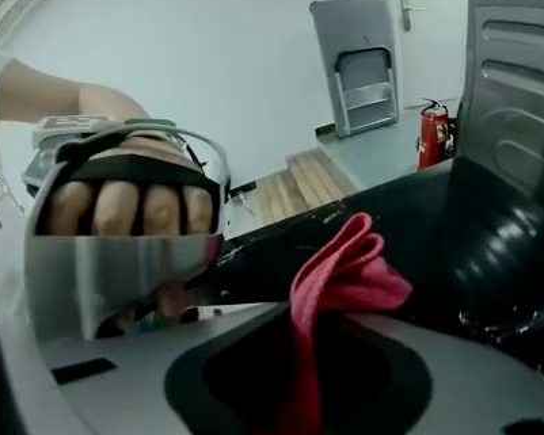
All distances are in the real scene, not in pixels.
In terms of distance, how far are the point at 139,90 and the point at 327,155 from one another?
1.661 metres

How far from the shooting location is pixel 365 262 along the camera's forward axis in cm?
9.9

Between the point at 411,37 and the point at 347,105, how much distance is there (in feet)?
3.341

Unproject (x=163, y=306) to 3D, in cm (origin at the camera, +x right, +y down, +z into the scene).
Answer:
(-5.9, 4.8, 10.3)

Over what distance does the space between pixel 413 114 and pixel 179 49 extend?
217.1cm

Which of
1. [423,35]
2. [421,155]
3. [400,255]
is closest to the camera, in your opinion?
[400,255]

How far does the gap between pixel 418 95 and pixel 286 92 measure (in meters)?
1.406

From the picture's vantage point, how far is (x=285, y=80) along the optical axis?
1.493 m

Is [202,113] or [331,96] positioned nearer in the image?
[331,96]

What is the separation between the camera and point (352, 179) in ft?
4.175

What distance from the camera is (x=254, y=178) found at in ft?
6.626

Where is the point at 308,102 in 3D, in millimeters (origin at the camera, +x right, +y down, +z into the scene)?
(296, -1009, 1612)

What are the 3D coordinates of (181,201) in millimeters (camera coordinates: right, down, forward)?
(-55, -9, 122)

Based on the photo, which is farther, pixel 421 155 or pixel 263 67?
pixel 263 67

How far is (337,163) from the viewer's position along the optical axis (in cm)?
143.3

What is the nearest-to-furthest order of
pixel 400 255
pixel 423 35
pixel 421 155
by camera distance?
pixel 400 255, pixel 421 155, pixel 423 35

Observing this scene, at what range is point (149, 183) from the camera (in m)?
0.109

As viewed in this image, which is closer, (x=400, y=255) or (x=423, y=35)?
(x=400, y=255)

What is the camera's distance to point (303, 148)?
73.95 inches

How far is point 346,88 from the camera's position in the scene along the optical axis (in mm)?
1362

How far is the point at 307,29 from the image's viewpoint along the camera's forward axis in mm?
1235

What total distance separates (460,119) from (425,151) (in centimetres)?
43.6

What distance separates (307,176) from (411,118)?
1.216 metres
